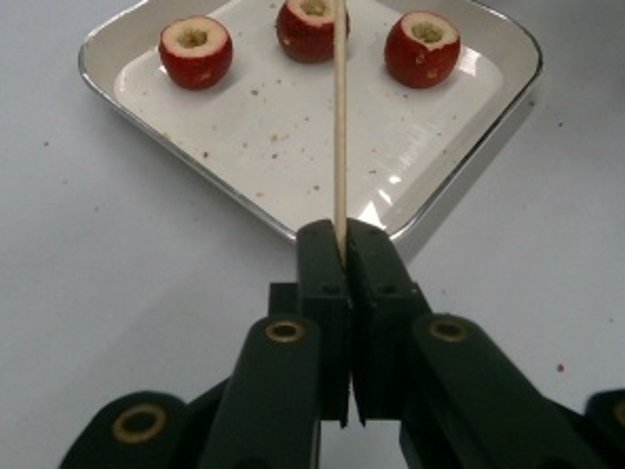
point (91, 227) observed depth ... 0.156 m
point (70, 381) depth (from camera) ... 0.130 m
estimated 3D distance, point (594, 11) to point (467, 102) ... 0.112 m
point (188, 311) compared to point (594, 11), nearer ... Point (188, 311)
